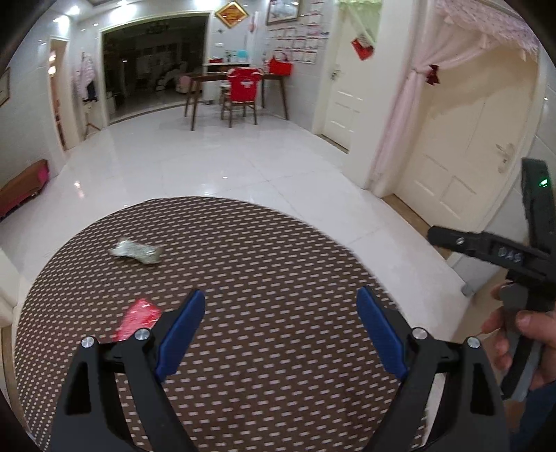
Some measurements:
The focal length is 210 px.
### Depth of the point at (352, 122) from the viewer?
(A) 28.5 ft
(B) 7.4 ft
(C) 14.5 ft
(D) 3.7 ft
B

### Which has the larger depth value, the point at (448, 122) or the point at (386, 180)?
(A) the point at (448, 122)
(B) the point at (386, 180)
B

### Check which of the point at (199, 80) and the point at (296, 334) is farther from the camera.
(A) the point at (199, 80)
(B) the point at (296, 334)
A

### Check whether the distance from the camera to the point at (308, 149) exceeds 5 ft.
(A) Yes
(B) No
A

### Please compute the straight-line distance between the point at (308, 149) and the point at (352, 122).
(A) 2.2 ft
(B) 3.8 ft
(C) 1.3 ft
A

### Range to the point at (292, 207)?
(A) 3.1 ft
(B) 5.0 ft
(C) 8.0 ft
B

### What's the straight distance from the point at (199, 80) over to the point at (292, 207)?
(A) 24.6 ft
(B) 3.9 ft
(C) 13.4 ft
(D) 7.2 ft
D

